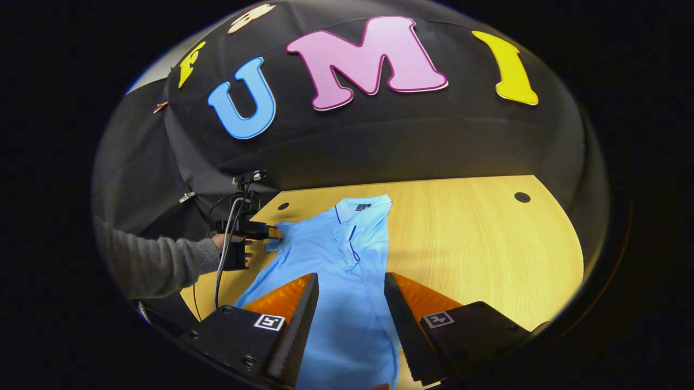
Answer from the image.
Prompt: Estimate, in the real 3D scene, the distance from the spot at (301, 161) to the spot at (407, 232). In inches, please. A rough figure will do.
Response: 18 in

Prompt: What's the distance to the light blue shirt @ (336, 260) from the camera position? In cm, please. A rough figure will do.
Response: 37 cm

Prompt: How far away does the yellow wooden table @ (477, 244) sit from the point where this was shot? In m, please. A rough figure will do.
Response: 0.25 m

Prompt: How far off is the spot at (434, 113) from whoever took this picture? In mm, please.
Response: 352 mm

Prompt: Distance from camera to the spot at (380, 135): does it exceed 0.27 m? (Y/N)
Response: Y

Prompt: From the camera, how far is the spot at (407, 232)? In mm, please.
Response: 358 mm

